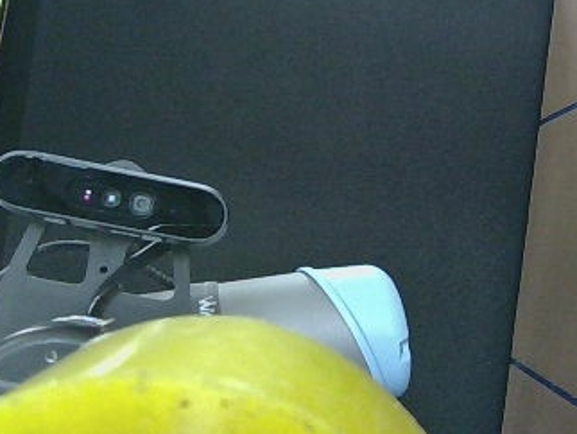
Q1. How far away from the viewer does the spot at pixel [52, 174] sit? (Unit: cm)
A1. I'd say 35.2 cm.

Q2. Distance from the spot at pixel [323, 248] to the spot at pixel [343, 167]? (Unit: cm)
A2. Close to 13.8 cm.

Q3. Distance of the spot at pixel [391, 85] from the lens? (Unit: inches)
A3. About 54.1 in.

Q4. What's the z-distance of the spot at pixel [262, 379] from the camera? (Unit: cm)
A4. 11.5 cm from the camera.

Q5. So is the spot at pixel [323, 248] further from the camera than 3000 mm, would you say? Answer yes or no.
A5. No.

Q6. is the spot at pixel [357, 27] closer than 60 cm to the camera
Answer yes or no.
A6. No.

